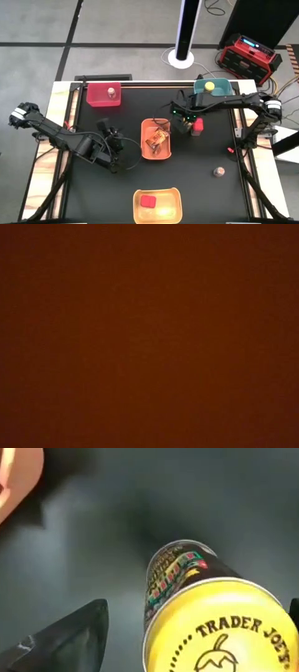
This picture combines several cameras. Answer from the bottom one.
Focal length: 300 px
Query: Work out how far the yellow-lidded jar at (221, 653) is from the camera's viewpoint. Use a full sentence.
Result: Measured from the camera, the yellow-lidded jar at (221, 653) is 8.3 cm away.
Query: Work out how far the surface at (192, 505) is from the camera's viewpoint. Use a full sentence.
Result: Measured from the camera, the surface at (192, 505) is 18.4 cm away.
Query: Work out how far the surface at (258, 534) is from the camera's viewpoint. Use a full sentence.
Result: Measured from the camera, the surface at (258, 534) is 18.7 cm away.
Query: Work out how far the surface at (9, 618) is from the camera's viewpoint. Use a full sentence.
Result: Measured from the camera, the surface at (9, 618) is 19.8 cm away.
